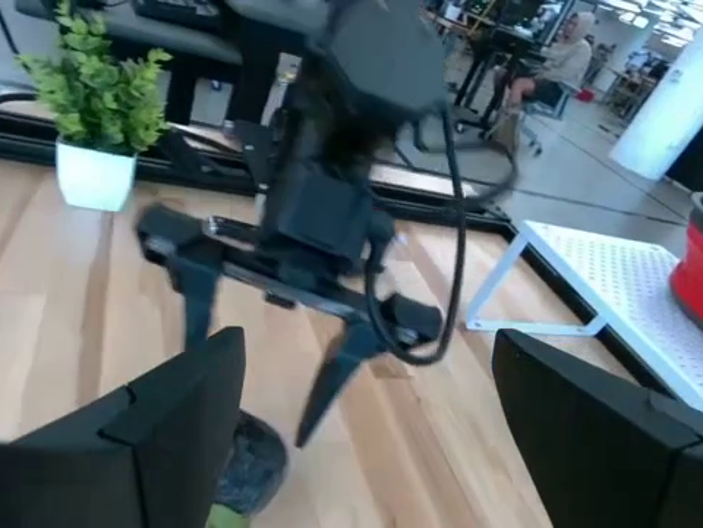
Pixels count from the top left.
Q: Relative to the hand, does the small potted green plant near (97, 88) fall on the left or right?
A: The small potted green plant near (97, 88)? left.
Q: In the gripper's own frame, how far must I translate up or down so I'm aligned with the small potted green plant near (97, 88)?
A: The gripper should go 5.6 cm up.
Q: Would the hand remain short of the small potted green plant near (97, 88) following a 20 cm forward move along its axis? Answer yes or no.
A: yes
